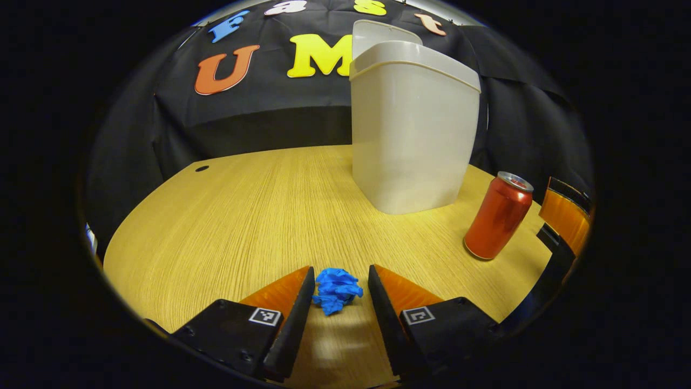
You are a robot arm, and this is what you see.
Prompt: At what distance from the camera does the spot at pixel (230, 212) appear (centimeters)? Roughly is fine. Don't use digits.
Response: twenty-three centimetres

Prompt: please estimate depth for the spot at pixel (366, 171)
In centimeters, please. Roughly is fine. Don't use digits.
Response: twenty-six centimetres

Prompt: The spot at pixel (436, 290) is it farther from camera than the spot at pixel (337, 214)? Yes or no?
Response: no

Prompt: Guess how far the spot at pixel (299, 227) is from the lens. In centimeters, please. Roughly is fine. Don't use digits.
Response: twenty-one centimetres

